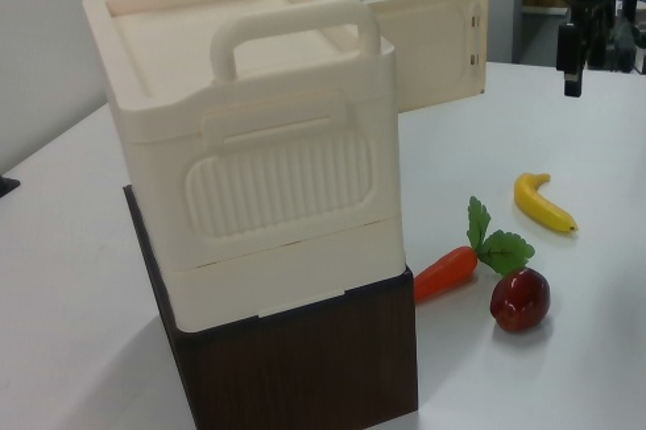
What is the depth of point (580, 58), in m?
1.02
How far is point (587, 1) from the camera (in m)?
0.99
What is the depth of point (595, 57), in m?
1.11
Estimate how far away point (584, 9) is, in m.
0.99
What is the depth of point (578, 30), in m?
0.98
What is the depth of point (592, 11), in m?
1.01
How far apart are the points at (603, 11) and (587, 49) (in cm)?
6.0
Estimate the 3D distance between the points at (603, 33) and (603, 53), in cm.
3.3
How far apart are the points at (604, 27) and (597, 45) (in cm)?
4.4
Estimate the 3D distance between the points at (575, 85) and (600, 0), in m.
0.11
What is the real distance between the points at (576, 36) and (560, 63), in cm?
4.2
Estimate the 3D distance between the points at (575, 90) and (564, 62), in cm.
4.5
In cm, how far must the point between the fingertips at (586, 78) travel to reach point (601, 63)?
4.3
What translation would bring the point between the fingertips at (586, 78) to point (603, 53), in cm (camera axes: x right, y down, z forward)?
2.6, -3.7, 1.1
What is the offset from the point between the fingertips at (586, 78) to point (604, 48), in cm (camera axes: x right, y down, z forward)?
2.6, -4.3, 0.6
